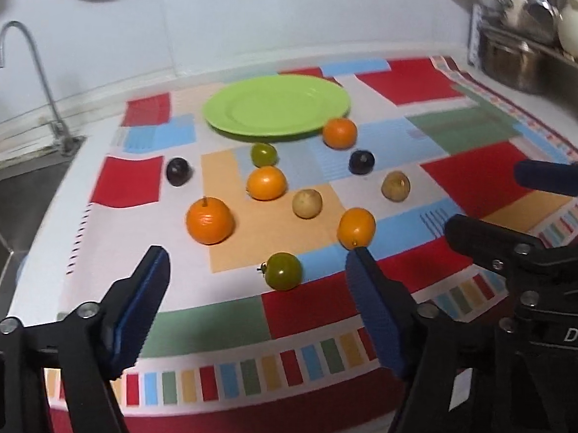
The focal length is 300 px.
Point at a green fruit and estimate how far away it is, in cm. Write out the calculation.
Pixel: (281, 272)
Edges: (266, 282), (299, 261)
Apparent size = √((299 − 266)² + (282 − 261)²) = 39 px
True size ≈ 2.7 cm
Depth = focal length × true size / apparent size = 300 × 2.7 / 39 = 20.8 cm
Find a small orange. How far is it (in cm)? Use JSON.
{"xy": [358, 223], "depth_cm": 21.9}
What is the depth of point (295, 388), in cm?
14.7
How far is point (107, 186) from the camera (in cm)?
32.3
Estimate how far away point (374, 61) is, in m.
0.565
